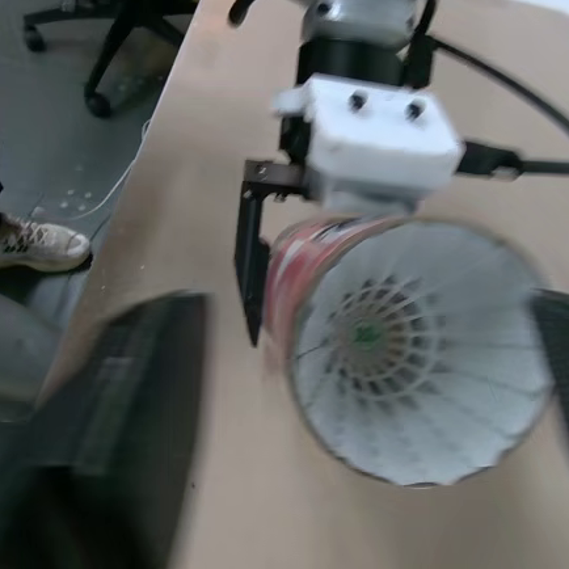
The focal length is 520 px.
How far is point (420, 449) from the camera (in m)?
0.13
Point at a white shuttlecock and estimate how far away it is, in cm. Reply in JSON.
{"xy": [420, 378], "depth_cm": 15.3}
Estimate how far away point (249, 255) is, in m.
0.23
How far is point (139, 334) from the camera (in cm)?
7.1
